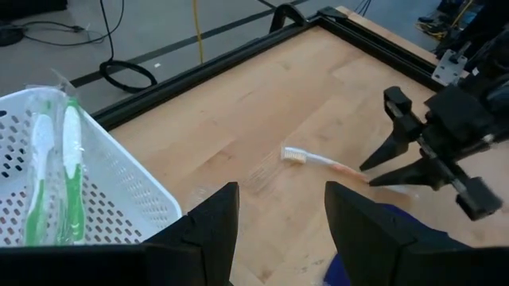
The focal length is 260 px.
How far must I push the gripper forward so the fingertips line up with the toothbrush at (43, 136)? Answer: 9.6 centimetres
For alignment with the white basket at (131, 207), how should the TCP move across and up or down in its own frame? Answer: left: 13.6 centimetres, down: 9.1 centimetres
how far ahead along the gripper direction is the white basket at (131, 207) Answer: 12.3 centimetres
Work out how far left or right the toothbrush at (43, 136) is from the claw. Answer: left: 18.1 centimetres
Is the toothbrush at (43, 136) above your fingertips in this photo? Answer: yes
